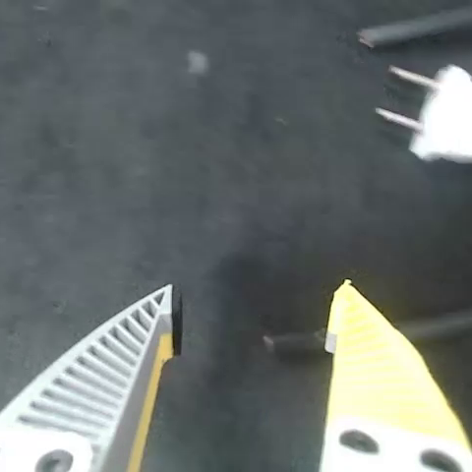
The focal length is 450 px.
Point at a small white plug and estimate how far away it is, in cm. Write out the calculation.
Position in the image: (464, 125)
Edges: (449, 159), (456, 67)
Apparent span = sqrt((456 - 449)^2 + (159 - 67)^2) = 92 px
True span ≈ 2.6 cm
Depth = focal length * true span / apparent span = 450 * 2.6 / 92 = 12.7 cm
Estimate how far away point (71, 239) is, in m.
0.153
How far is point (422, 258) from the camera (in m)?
0.138
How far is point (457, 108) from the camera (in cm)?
12.6
